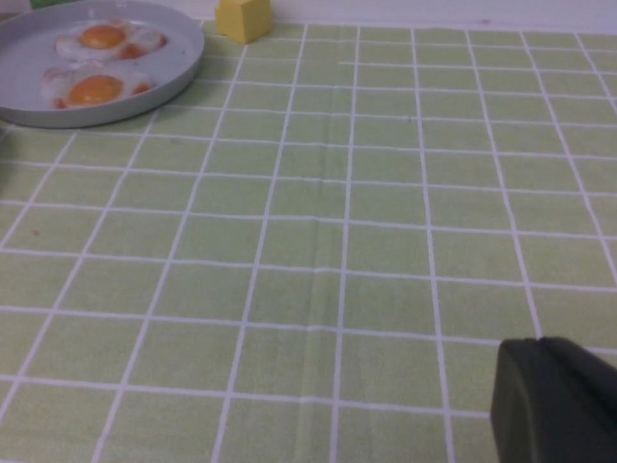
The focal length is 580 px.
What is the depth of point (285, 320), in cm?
29.1
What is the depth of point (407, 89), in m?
0.454
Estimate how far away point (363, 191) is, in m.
0.364
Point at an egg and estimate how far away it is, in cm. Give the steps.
Position in the image: (108, 40)
Edges: (55, 45), (164, 36)
Span in pixels = √((164 - 55)² + (45 - 36)²) = 109 px
Actual span ≈ 9.0 cm
Depth = focal length × actual span / span in pixels = 580 × 9.0 / 109 = 47.9 cm
